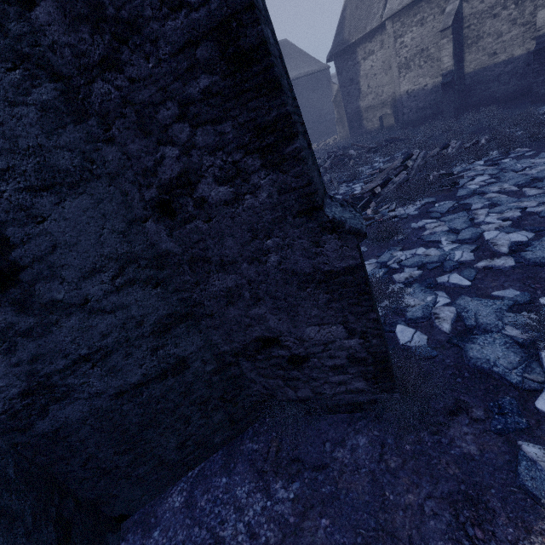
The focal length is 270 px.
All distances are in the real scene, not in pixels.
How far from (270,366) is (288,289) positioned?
41.4 inches

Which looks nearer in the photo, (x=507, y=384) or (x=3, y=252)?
(x=3, y=252)

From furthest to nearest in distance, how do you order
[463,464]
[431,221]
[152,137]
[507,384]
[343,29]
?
[343,29], [431,221], [507,384], [463,464], [152,137]

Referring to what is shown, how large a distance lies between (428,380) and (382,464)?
102 centimetres

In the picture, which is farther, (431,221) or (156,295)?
(431,221)

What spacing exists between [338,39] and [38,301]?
28.9 meters

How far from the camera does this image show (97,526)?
8.93 feet

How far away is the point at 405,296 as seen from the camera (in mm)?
4473

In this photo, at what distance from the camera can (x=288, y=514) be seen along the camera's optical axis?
2.57 metres

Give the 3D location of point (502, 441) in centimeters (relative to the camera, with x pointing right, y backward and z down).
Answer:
(209, -248, 154)

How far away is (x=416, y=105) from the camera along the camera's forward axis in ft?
62.2

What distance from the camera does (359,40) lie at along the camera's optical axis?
20.7m

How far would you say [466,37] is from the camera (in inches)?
591

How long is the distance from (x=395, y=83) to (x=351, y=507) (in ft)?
80.2

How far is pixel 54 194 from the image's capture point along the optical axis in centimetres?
207

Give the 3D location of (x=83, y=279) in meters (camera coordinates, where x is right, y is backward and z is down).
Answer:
(-1.59, -2.29, 0.06)

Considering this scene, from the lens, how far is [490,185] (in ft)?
22.8

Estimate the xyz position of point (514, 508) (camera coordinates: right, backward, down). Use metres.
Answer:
(1.86, -2.10, 1.82)

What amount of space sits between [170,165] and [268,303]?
1429 millimetres

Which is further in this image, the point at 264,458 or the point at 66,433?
the point at 264,458

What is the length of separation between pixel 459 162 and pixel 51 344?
38.8ft

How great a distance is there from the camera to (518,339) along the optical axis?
3180mm

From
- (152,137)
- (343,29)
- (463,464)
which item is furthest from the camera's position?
(343,29)
